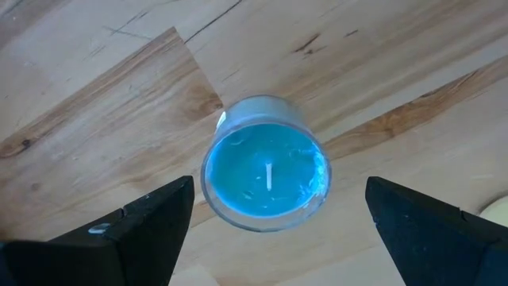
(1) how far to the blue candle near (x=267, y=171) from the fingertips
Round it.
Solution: Around 1 centimetre, I'd say.
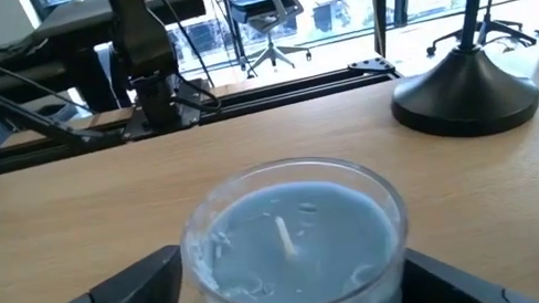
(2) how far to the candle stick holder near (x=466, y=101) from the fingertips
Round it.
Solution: Around 39 centimetres, I'd say.
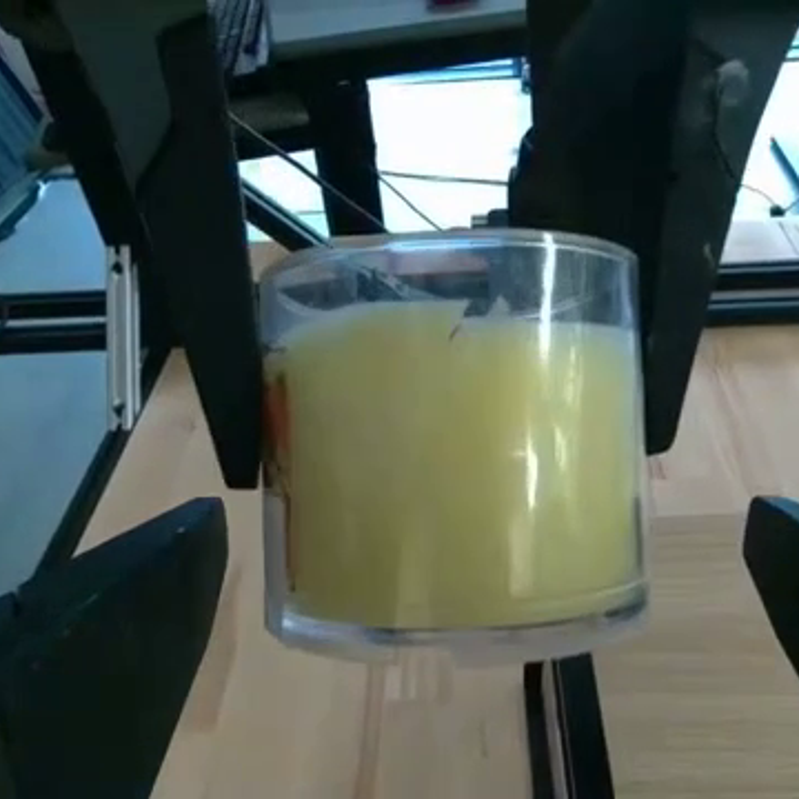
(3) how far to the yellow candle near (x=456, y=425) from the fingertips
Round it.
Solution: Around 4 centimetres, I'd say.
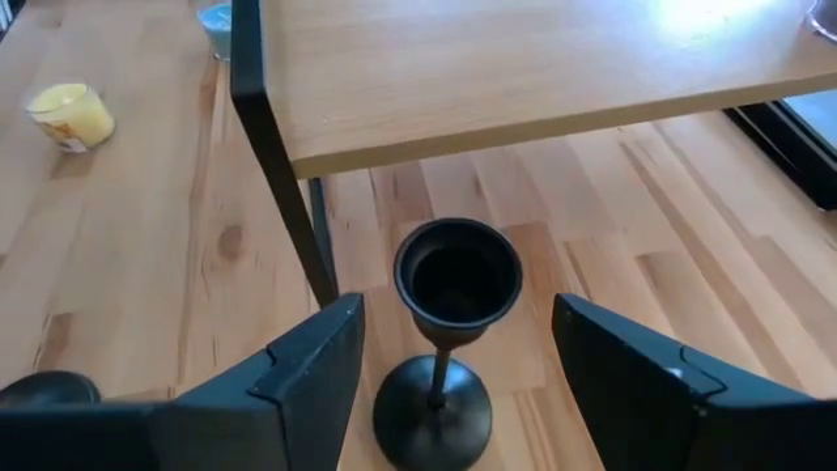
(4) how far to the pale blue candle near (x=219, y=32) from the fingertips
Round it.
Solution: Around 43 centimetres, I'd say.
